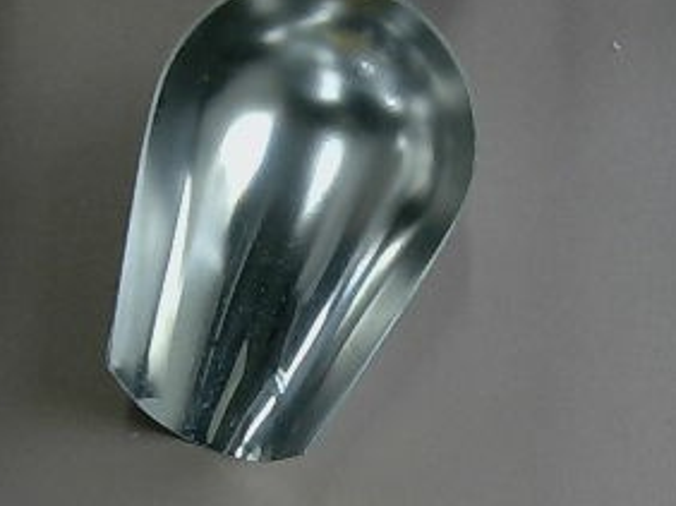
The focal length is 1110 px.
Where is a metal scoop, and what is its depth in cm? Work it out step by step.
Location: (305, 164)
Edge pixels: (157, 99), (470, 174)
Apparent span = √((470 − 157)² + (174 − 99)²) = 322 px
True span ≈ 9.5 cm
Depth = focal length × true span / apparent span = 1110 × 9.5 / 322 = 32.7 cm
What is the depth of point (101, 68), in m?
0.367
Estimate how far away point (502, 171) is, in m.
0.366
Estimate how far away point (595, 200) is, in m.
0.366
